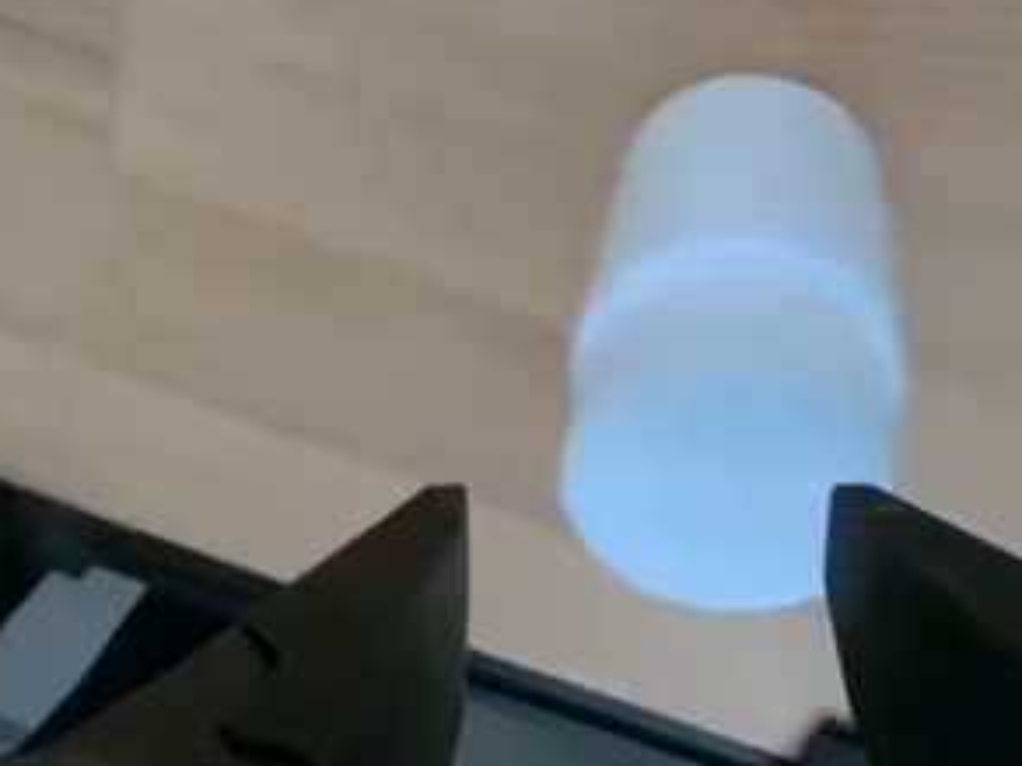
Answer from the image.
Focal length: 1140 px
**Question:** I need the width of the standing pill bottle. Roughly is fine.
**Answer:** Probably around 0.04 meters.

**Question:** how far away is the standing pill bottle from the camera in this shot
Roughly is fine.
**Answer:** About 0.12 meters.

